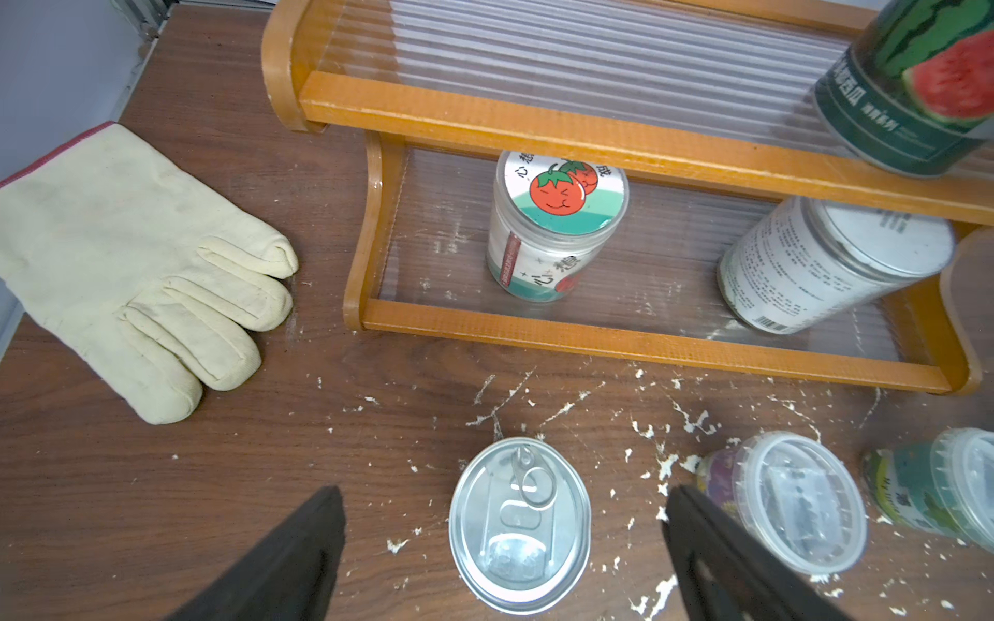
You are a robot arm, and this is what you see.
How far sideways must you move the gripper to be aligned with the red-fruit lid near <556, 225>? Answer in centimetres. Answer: right: 3.3 centimetres
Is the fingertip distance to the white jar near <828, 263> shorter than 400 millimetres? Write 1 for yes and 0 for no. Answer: 1
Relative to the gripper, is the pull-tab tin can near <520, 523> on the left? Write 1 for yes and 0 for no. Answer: 0
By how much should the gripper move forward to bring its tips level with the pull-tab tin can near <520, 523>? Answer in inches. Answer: ~2.1 inches
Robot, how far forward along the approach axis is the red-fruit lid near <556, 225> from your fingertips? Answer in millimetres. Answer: ~138 millimetres
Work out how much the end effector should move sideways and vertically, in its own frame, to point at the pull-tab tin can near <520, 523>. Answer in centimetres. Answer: right: 1.1 centimetres, down: 9.0 centimetres
